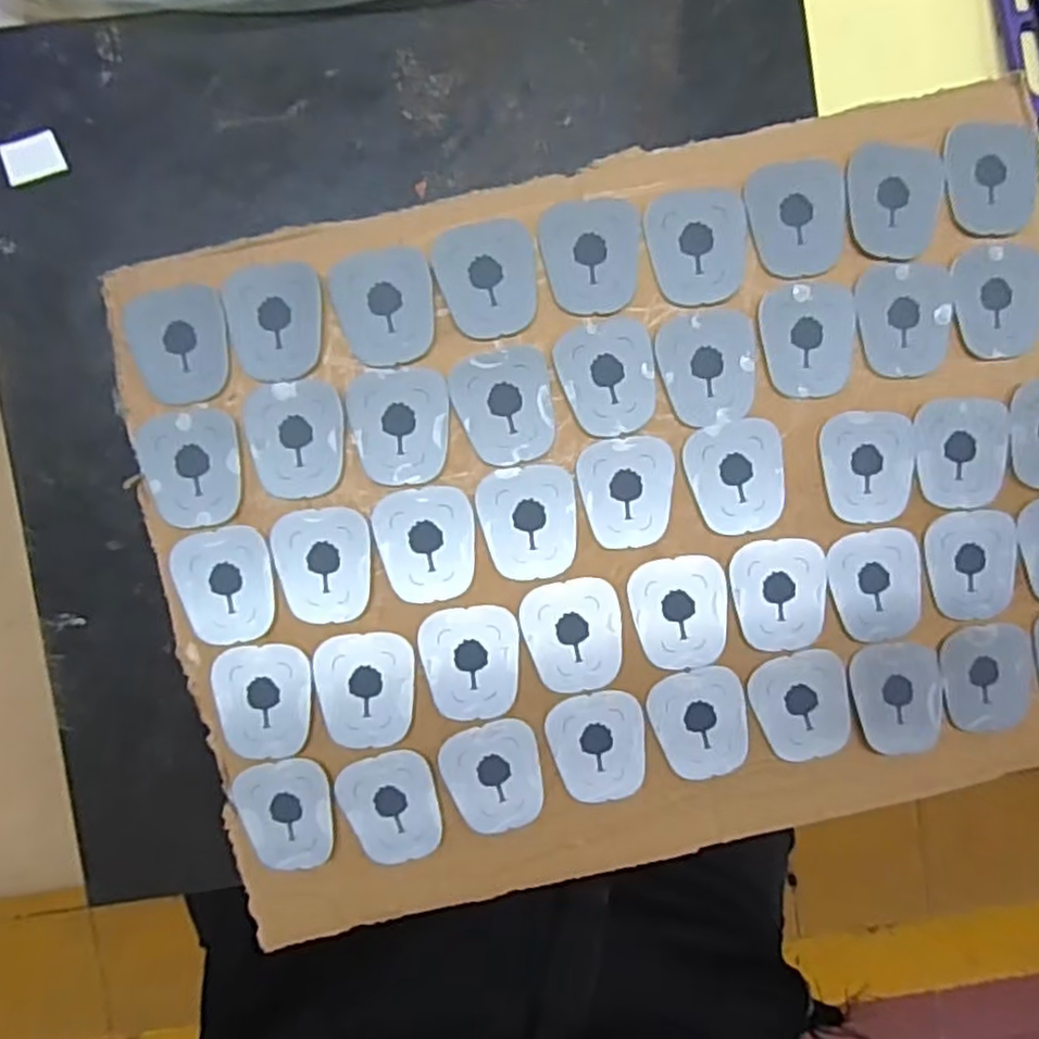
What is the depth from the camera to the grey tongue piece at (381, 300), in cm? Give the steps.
Edges: (381, 249), (381, 367)
Physical span across the line of sight ~ 4.0 cm
Span in pixels = 367 - 249 = 118 px
Focal length ~ 740 px
Distance from the camera = focal length * physical span / span in pixels = 740 * 4.0 / 118 = 25.1 cm
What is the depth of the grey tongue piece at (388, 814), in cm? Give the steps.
Edges: (378, 755), (409, 862)
Physical span across the line of sight ~ 3.9 cm
Span in pixels = sqrt((409 - 378)**2 + (862 - 755)**2) = 111 px
Distance from the camera = focal length * physical span / span in pixels = 740 * 3.9 / 111 = 26.0 cm
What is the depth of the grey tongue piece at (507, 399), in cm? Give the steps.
Edges: (501, 349), (501, 467)
Physical span across the line of sight ~ 4.0 cm
Span in pixels = 467 - 349 = 118 px
Distance from the camera = focal length * physical span / span in pixels = 740 * 4.0 / 118 = 25.1 cm
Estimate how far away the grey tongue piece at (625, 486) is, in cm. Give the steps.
Edges: (628, 437), (628, 549)
Physical span across the line of sight ~ 3.9 cm
Span in pixels = 549 - 437 = 112 px
Distance from the camera = focal length * physical span / span in pixels = 740 * 3.9 / 112 = 25.8 cm
